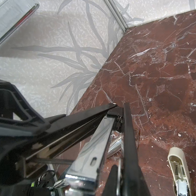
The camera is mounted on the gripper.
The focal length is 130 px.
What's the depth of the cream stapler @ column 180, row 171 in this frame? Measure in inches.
Roughly 7.0in from the viewpoint.

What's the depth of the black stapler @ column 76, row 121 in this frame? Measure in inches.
Roughly 5.0in from the viewpoint.

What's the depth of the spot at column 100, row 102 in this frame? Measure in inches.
Roughly 20.0in from the viewpoint.

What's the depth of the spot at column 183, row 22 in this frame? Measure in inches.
Roughly 15.6in from the viewpoint.

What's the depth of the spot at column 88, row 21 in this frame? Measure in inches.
Roughly 26.5in from the viewpoint.

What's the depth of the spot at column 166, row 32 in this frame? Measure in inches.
Roughly 17.2in from the viewpoint.

